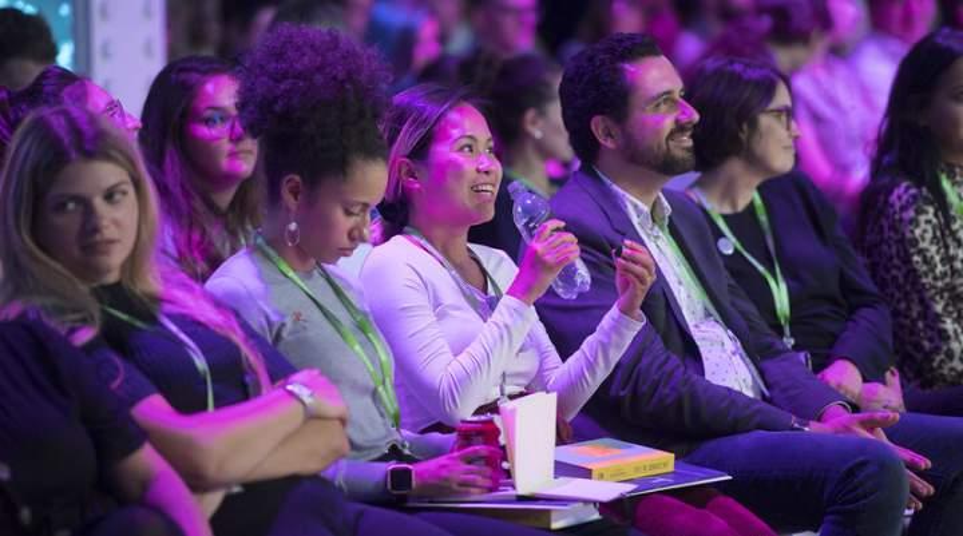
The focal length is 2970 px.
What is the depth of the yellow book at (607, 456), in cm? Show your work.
Opposite edges: (554, 456), (674, 463)
Real span ≈ 24.8 cm
Span in the image = √((674 - 554)² + (463 - 456)²) = 120 px
Depth = focal length × real span / span in the image = 2970 × 24.8 / 120 = 613.8 cm
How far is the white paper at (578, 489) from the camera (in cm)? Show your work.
Opposite edges: (532, 494), (636, 486)
Real span ≈ 19.7 cm
Span in the image = √((636 - 532)² + (494 - 486)²) = 104 px
Depth = focal length × real span / span in the image = 2970 × 19.7 / 104 = 562.6 cm
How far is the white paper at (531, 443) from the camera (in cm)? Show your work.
Opposite edges: (528, 394), (528, 495)
Real span ≈ 18.9 cm
Span in the image = 495 - 394 = 101 px
Depth = focal length × real span / span in the image = 2970 × 18.9 / 101 = 555.8 cm
